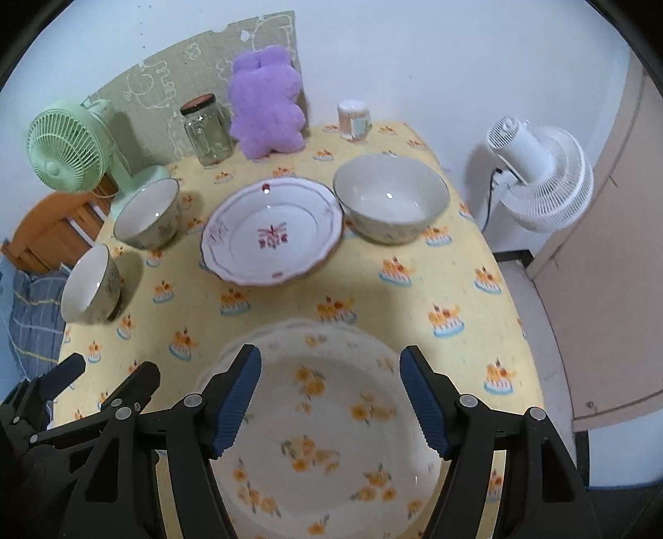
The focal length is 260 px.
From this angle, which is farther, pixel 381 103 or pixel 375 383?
pixel 381 103

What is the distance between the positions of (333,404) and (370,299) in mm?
114

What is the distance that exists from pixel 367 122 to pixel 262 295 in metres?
0.383

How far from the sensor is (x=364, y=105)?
0.387m

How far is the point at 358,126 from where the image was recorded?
41.0 cm

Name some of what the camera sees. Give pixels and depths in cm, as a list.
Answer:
- plates (332,435): 19.1 cm

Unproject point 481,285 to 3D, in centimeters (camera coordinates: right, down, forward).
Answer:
(17.9, 0.2, 26.3)

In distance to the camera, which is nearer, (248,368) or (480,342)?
(248,368)

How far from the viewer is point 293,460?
0.601ft

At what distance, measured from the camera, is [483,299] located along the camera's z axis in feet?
0.832

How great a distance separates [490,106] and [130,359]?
87.8cm

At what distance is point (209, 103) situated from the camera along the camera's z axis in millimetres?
339

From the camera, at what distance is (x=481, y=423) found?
6.0 centimetres

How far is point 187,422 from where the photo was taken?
0.061 m

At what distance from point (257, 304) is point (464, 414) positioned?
9.54 inches

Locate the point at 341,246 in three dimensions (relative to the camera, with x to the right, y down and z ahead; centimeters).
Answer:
(1.4, -4.6, 30.5)

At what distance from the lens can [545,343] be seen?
0.857 m
